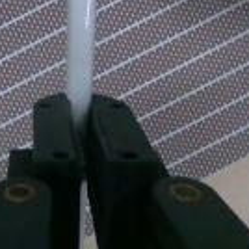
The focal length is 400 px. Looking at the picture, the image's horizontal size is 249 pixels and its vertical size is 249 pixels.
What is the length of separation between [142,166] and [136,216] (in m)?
0.010

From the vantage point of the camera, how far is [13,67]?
0.558 ft

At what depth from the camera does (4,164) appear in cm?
17.4

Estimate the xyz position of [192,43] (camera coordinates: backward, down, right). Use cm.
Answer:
(-18.6, -3.6, 2.9)

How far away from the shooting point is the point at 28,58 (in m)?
0.171

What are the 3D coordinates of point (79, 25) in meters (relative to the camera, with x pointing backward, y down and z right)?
(-0.087, -0.022, -0.010)

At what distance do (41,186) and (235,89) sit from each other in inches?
5.49

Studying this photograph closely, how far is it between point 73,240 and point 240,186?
5.28 inches

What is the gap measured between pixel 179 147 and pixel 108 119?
104 mm

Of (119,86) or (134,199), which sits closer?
(134,199)

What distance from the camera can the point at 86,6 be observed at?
0.278 ft

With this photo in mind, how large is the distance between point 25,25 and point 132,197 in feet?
0.378

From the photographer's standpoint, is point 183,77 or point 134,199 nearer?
point 134,199

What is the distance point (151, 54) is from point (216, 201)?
0.387ft

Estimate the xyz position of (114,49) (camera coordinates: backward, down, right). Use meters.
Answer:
(-0.179, -0.033, -0.005)

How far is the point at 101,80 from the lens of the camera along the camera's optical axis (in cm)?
17.9

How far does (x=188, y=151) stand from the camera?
192mm

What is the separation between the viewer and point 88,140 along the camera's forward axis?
98mm

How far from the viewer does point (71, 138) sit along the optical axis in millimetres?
83

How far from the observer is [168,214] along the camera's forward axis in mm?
68
